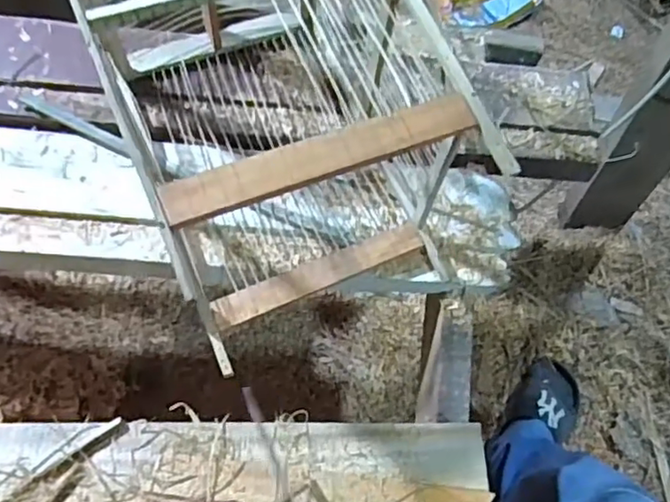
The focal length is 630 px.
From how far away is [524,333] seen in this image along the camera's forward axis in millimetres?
1091

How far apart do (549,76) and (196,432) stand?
1.692 feet

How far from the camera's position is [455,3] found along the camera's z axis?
5.188 feet

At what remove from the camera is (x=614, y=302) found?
3.715 feet

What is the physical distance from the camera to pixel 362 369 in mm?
993

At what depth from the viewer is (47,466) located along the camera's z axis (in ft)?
1.536

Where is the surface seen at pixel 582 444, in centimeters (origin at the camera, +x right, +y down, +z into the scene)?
(41.9, 32.6, 102.9)

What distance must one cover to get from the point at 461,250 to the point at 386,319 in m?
0.453

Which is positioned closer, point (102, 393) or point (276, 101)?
point (276, 101)

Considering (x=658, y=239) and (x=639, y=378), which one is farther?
(x=658, y=239)

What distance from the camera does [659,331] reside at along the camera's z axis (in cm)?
110.3

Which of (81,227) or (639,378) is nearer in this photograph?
(81,227)

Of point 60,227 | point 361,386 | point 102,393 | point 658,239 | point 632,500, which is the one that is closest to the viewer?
point 632,500

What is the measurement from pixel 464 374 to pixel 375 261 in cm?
13.5

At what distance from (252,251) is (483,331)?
0.601 m

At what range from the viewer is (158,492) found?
1.517 ft

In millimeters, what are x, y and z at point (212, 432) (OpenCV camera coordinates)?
(-88, 133, 478)

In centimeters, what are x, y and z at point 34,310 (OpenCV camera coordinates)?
(-46.1, 9.1, 102.5)

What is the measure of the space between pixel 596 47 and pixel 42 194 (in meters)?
1.381

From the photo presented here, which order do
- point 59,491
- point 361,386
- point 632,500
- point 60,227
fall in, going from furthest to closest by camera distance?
point 361,386 → point 60,227 → point 632,500 → point 59,491

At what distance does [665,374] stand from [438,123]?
905mm

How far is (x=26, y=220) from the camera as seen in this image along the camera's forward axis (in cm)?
62.0

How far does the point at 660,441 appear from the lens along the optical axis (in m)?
1.024
